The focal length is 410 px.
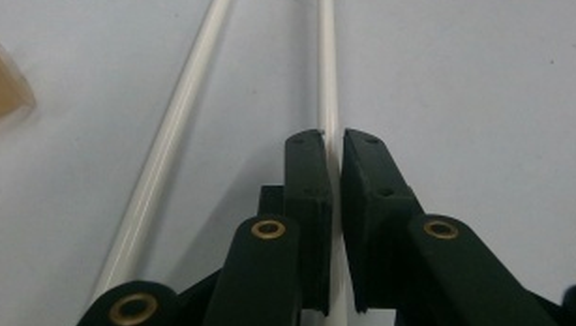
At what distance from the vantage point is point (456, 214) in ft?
0.389

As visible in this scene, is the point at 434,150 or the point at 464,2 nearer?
the point at 434,150

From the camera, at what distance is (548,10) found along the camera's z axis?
15.5cm

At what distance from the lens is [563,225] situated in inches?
4.76

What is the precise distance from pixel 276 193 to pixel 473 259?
0.040 meters

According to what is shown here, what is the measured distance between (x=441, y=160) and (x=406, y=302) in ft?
0.209

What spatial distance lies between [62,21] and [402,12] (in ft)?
0.384

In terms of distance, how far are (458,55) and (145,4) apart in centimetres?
11.1

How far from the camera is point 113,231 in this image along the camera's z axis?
10.7 cm

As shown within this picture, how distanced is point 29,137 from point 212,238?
60mm

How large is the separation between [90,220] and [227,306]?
0.068m

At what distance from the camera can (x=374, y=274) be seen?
7.7 cm

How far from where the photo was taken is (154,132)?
0.388ft

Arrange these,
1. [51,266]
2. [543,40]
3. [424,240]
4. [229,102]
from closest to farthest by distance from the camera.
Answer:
1. [424,240]
2. [51,266]
3. [229,102]
4. [543,40]

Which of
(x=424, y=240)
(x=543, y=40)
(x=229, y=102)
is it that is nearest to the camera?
(x=424, y=240)

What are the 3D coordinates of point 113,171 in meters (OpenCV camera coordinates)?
(-0.048, 0.002, 0.113)

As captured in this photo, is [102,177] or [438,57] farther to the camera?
[438,57]

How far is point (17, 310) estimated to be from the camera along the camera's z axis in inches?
3.85

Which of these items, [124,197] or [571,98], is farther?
[571,98]

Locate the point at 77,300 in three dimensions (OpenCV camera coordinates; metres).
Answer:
(-0.051, 0.033, 0.100)

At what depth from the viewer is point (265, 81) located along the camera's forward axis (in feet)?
0.422

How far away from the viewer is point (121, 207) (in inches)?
4.30

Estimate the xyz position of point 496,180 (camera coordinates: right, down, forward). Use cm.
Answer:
(6.4, 0.5, 12.4)
